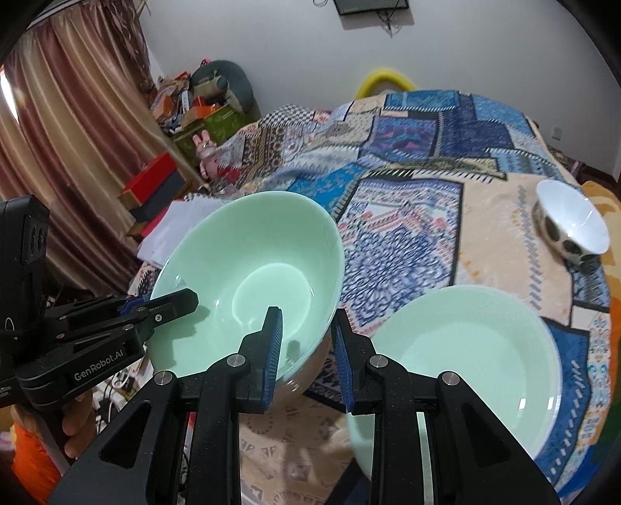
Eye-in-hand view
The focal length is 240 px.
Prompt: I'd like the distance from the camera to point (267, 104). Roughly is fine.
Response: 146 cm.

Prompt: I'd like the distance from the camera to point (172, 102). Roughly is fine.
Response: 124 cm.

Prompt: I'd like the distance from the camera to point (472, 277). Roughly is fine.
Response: 20 cm.

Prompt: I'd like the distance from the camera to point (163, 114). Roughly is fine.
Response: 126 cm.

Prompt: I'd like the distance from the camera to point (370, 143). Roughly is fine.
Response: 55 cm.

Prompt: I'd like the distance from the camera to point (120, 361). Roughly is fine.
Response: 8 cm.

